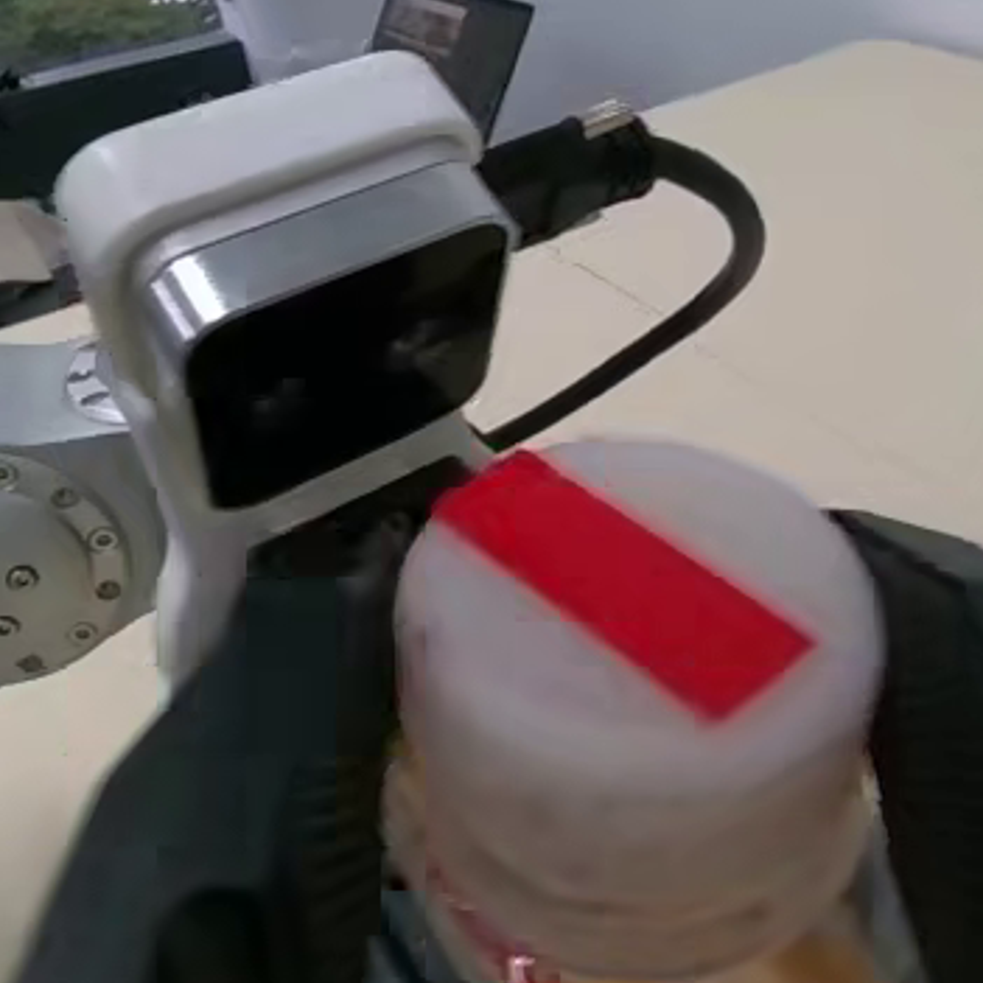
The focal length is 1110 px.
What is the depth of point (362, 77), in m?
0.133
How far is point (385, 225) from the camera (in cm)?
12.5
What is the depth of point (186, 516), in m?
0.147
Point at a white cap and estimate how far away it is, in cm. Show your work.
Location: (614, 642)
Edge pixels: (639, 441), (639, 975)
Size in the image = 975 - 441 = 534 px
Real size ~ 4.4 cm
Depth = focal length * real size / size in the image = 1110 * 4.4 / 534 = 9.1 cm
